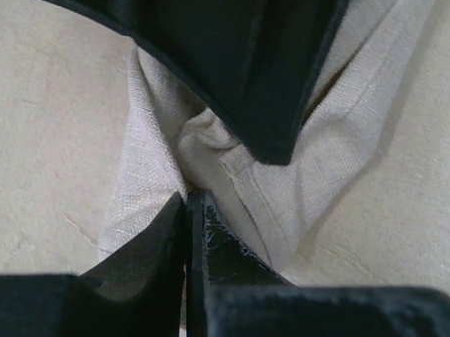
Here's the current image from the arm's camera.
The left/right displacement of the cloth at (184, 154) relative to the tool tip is 0.4 cm left.
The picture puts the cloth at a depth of 15.9 cm.
